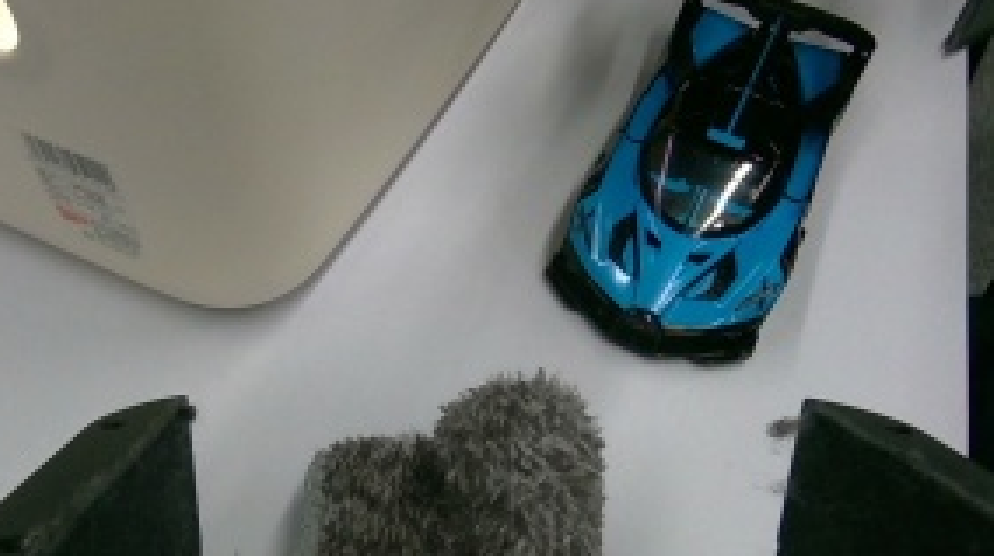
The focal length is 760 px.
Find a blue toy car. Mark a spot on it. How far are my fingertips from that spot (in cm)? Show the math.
Where the fingertips would meet: pixel (488, 438), depth ~ 11.4 cm
Blue toy car: pixel (673, 260), depth ~ 22.7 cm
Ahead = object depth - fingertip depth = 22.7 - 11.4 = 11.3 cm
Right of the fingertips ~ 6.5 cm
Down from the fingertips ~ -4.6 cm
Distance = sqrt(ahead**2 + right**2 + down**2) = sqrt(11.3**2 + 6.5**2 + (-4.6)**2) = 13.8 cm
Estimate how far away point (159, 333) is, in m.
0.23
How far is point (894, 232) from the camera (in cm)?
26.4
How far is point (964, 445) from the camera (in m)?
0.22
